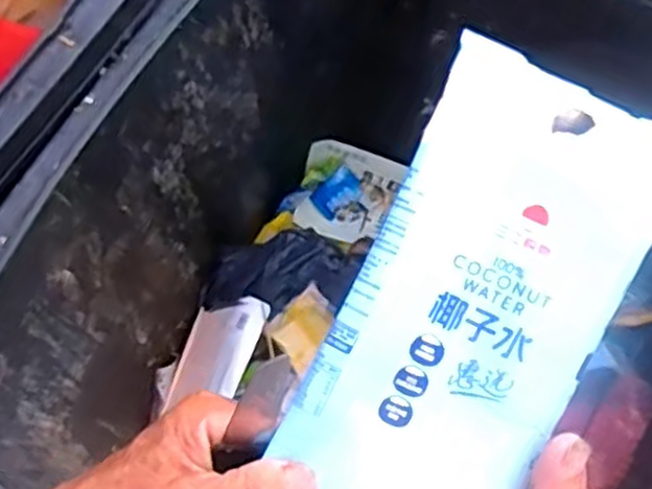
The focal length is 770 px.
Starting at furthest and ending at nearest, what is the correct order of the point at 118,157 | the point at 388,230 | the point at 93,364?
the point at 93,364 > the point at 118,157 > the point at 388,230

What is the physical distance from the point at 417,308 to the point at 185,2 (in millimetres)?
362

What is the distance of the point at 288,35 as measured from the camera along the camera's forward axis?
758 millimetres

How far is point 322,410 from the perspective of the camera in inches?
14.15

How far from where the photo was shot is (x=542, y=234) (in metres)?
0.355

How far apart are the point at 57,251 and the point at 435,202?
1.146 ft

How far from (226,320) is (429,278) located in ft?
1.908

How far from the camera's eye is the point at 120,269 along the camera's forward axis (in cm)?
71.4

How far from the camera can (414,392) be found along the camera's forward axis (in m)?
0.360

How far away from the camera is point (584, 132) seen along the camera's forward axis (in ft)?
1.169

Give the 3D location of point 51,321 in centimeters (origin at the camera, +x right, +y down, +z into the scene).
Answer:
(-22.4, 6.3, 62.1)

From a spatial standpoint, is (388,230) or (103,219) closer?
(388,230)

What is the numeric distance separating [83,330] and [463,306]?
16.97 inches

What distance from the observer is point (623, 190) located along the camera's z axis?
354mm

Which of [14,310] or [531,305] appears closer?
[531,305]

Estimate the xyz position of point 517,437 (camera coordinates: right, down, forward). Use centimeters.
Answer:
(8.9, 9.0, 35.6)

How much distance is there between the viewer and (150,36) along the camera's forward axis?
598 mm

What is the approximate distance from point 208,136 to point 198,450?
44.1 cm

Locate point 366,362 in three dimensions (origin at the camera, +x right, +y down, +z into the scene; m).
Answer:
(0.019, 0.055, 0.358)

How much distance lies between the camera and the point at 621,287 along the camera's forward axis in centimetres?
35.8

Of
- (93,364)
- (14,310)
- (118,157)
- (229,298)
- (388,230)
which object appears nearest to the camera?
(388,230)

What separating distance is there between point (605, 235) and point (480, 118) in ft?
0.254
